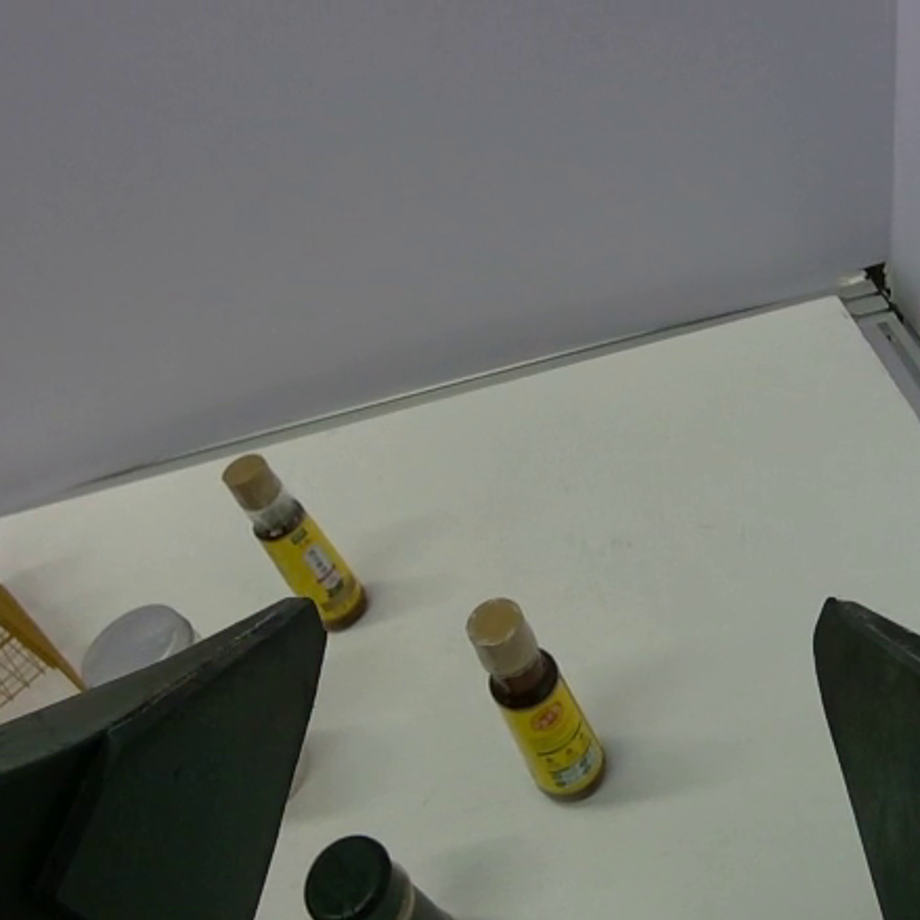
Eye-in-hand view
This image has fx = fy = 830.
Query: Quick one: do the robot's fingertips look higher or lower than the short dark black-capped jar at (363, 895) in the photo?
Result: higher
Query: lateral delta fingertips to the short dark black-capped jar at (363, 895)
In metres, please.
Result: left by 0.087m
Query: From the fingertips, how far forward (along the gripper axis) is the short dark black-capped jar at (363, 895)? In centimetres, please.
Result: about 2.1cm
